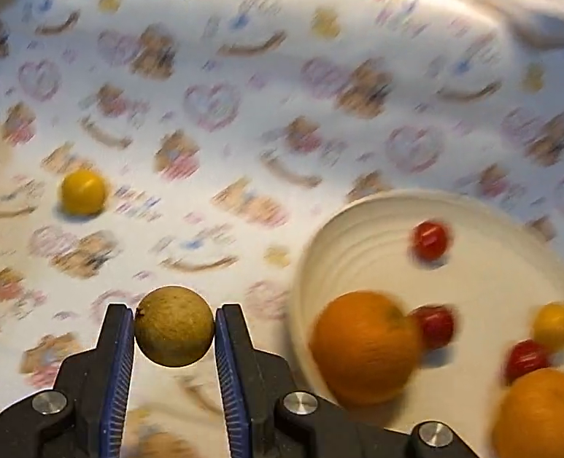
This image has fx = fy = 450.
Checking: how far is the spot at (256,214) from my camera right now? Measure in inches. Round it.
It's 11 in away.
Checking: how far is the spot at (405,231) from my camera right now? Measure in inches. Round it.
It's 11 in away.
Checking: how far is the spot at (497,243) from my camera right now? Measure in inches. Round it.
It's 11 in away.
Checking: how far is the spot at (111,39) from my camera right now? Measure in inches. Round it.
It's 10 in away.
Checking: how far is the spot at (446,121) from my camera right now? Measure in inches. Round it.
It's 10 in away.
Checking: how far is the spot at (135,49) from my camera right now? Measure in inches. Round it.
It's 10 in away.
